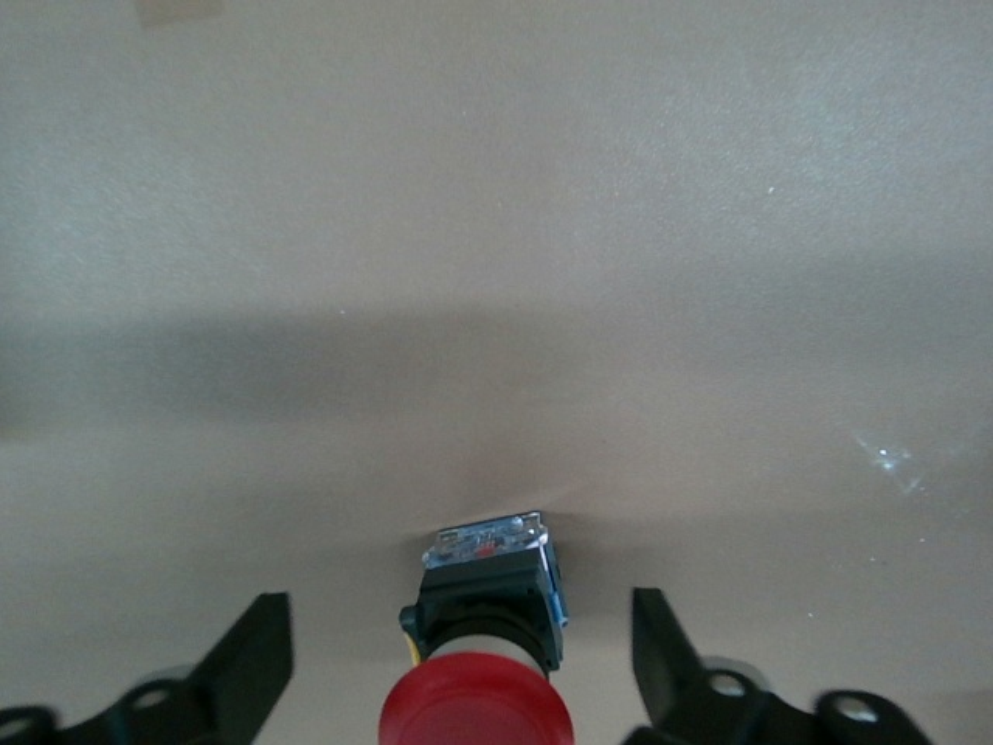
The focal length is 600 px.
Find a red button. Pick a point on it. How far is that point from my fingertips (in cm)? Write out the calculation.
Where the fingertips would meet: at (463, 606), depth: about 16.4 cm
Red button: at (480, 697), depth: about 11.1 cm
Ahead = object depth - fingertip depth = 11.1 - 16.4 = -5.3 cm
Right of the fingertips: about 0.6 cm
Down from the fingertips: about -0.3 cm
Total distance = sqrt(ahead^2 + right^2 + down^2) = sqrt((-5.3)^2 + 0.6^2 + (-0.3)^2) = 5.3 cm
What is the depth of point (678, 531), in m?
0.185
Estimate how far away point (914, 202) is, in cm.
16.5
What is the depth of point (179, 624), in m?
0.195
